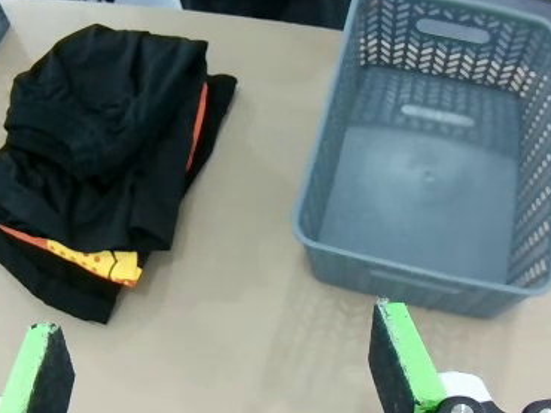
**At what distance from the camera does the surface at (137, 216) appear in cm?**
49.6 centimeters

**What distance separates the surface at (176, 73) from the camera in cm?**
51.7 centimeters

**Which has the larger distance to the camera, the surface at (340, 125) or the surface at (501, 357)?**
the surface at (340, 125)

**Report the point-to-point distance between the surface at (340, 125) and the surface at (176, 73). Report lengths in cm.**
18.0 centimeters

**How far is the surface at (294, 75) from where the picture was taken in cm?**
65.7 centimeters

